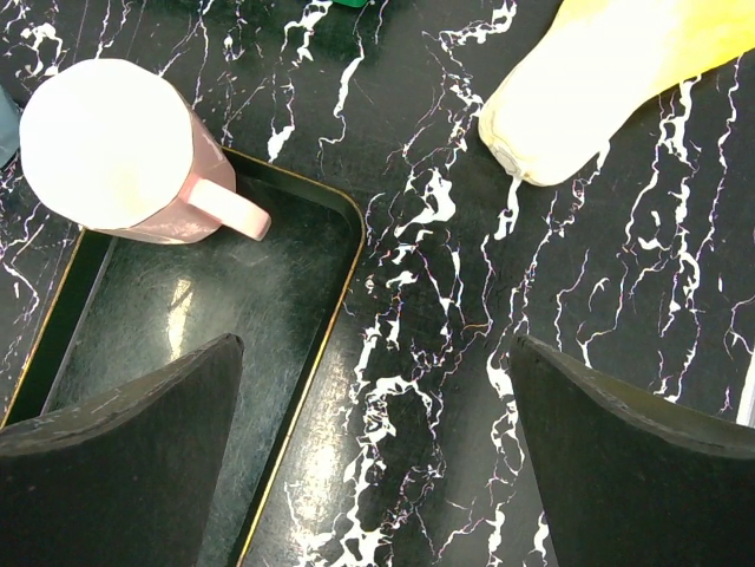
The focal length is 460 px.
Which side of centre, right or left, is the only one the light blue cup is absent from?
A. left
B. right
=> B
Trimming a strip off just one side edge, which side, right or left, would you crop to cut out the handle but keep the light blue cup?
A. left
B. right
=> B
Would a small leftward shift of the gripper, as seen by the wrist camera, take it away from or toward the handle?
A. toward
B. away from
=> A
